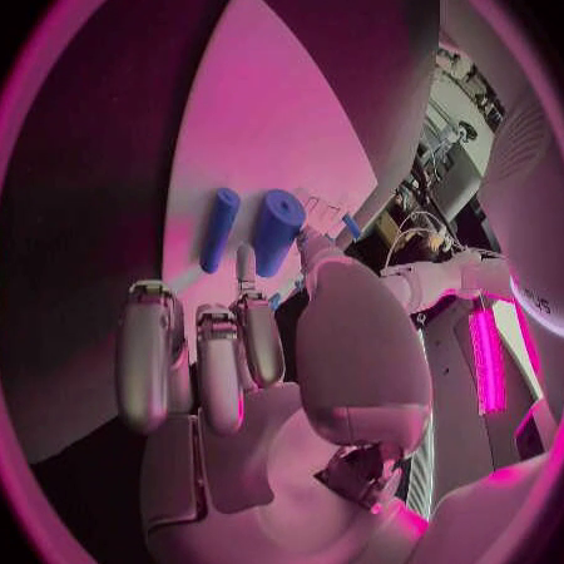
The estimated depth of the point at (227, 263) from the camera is 15.3 centimeters.
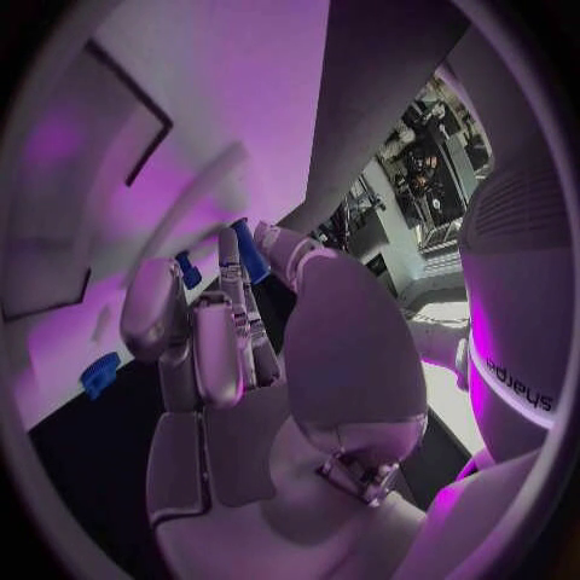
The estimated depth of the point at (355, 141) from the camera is 15.1 centimeters.
